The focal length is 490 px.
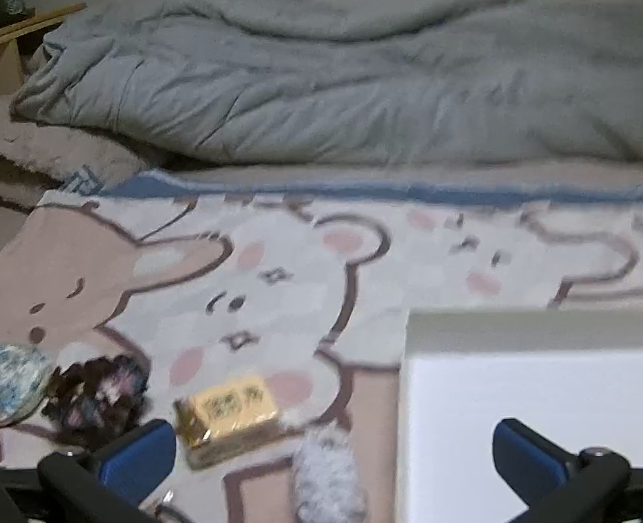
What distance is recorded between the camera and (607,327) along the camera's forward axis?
0.375m

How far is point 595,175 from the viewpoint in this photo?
2.322 ft

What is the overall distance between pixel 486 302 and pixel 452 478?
0.690 feet

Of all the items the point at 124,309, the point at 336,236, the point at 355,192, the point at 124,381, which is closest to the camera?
the point at 124,381

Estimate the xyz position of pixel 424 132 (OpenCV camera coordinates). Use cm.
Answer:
(16.8, -21.6, 77.8)

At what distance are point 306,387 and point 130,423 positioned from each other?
14.9 centimetres

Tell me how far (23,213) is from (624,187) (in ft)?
3.331

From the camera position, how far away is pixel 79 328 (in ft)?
1.584

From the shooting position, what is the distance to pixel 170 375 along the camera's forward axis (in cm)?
41.4

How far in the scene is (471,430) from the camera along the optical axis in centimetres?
33.8

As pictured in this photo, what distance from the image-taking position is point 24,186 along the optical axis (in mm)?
755

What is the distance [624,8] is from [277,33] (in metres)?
0.809

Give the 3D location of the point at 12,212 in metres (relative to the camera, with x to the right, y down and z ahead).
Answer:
(-0.558, -0.099, 0.755)

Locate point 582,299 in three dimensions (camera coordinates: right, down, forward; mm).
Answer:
(271, 35, 457)

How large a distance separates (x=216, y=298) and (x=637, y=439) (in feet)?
1.374

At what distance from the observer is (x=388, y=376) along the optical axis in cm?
40.0

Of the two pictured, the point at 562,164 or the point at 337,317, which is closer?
the point at 337,317

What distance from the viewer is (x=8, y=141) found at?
0.727 m

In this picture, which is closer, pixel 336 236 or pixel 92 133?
pixel 336 236

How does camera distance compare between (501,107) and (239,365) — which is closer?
(239,365)

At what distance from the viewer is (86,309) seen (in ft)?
1.679

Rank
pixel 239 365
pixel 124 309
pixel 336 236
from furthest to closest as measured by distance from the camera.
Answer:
pixel 336 236 → pixel 124 309 → pixel 239 365

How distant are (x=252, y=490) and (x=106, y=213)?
0.487m
